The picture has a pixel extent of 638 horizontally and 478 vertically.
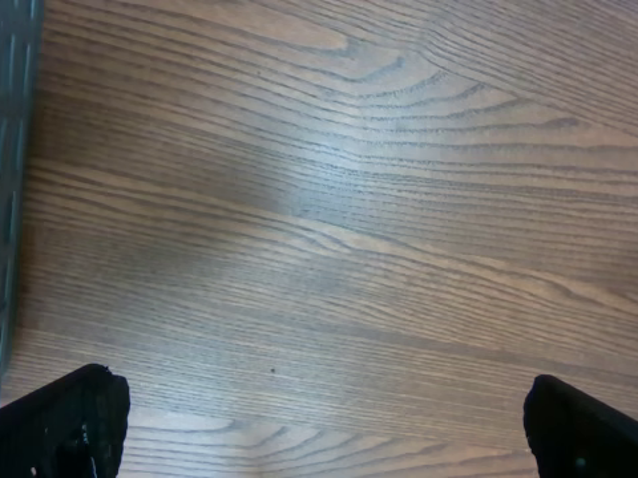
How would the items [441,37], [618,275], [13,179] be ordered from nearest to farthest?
[13,179], [441,37], [618,275]

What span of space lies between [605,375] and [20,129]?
47.6 cm

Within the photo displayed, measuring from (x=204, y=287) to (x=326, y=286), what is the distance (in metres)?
0.086

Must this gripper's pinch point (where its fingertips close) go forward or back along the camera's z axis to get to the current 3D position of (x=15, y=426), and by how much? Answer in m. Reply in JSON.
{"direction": "back", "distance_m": 0.028}

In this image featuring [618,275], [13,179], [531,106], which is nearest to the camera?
[13,179]

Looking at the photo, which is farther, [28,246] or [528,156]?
[528,156]

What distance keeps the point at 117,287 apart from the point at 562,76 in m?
0.346

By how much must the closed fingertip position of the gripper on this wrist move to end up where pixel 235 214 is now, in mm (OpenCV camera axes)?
(-55, -50, 195)

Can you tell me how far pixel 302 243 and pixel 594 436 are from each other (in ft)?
0.789

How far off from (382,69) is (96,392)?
25.9 centimetres

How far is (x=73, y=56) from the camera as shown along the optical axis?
252 millimetres

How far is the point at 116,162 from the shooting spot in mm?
270

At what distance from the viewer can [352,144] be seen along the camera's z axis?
11.56 inches

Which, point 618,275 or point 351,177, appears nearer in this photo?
point 351,177

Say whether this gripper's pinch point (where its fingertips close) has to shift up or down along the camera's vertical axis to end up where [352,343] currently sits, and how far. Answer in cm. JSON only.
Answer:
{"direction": "down", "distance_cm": 4.5}

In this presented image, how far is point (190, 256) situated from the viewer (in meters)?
0.292

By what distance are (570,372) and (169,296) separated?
0.342m

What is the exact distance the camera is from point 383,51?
28.3 cm

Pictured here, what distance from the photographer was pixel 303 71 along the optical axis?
0.277 metres

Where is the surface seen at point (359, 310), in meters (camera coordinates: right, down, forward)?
(0.030, 0.053, 0.323)

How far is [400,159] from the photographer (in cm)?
30.2

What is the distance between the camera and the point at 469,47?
293 millimetres

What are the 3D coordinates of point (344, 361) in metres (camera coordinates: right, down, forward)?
(0.020, 0.094, 0.331)

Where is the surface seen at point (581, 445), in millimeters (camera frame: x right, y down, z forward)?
(47, 37, 76)

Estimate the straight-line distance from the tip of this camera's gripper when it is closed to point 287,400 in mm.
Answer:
253

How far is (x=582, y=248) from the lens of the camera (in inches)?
13.66
